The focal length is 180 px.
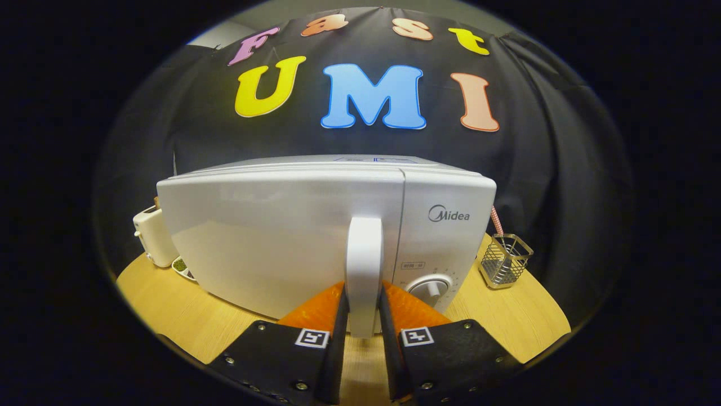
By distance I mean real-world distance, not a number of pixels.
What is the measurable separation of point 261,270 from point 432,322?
144 millimetres

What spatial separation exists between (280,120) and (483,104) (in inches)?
28.28

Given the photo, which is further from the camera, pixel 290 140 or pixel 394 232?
pixel 290 140

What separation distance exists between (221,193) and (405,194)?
0.137m

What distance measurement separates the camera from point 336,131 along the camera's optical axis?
51.5 cm

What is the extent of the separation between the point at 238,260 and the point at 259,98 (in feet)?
2.198

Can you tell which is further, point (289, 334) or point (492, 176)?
point (492, 176)

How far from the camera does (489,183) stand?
0.348 ft

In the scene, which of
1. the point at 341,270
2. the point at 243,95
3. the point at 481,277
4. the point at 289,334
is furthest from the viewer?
the point at 243,95

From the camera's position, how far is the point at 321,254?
12.6cm

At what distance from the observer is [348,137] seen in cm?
52.1

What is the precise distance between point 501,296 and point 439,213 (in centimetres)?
31.2

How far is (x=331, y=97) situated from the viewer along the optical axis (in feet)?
1.559

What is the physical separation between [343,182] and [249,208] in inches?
2.92

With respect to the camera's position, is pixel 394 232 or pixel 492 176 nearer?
pixel 394 232

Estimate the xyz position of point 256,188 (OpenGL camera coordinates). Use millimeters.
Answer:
(-74, 18, -109)

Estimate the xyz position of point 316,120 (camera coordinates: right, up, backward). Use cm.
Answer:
(-15.3, 32.5, -50.2)

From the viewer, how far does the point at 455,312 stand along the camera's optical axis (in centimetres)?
23.1

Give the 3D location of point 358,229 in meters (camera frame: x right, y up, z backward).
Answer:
(-0.004, -0.012, -0.106)

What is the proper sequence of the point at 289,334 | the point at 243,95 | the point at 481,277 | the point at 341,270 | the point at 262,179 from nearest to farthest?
the point at 289,334, the point at 262,179, the point at 341,270, the point at 481,277, the point at 243,95

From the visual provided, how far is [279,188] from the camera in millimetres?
109

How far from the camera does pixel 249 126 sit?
0.500m

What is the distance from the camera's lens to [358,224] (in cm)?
10.9
